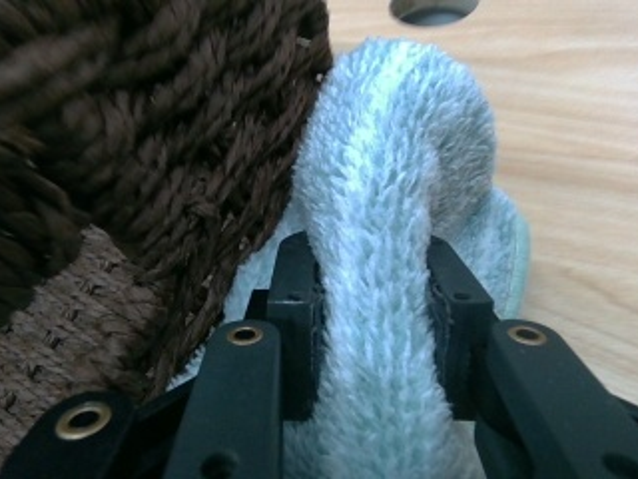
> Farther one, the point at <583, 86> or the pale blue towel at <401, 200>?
The point at <583, 86>
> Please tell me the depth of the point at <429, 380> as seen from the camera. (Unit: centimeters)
7.5 centimeters
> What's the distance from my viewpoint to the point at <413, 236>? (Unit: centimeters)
8.0 centimeters
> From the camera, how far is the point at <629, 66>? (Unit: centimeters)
19.0 centimeters
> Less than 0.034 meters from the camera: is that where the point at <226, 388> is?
No
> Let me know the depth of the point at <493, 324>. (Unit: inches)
2.9 inches
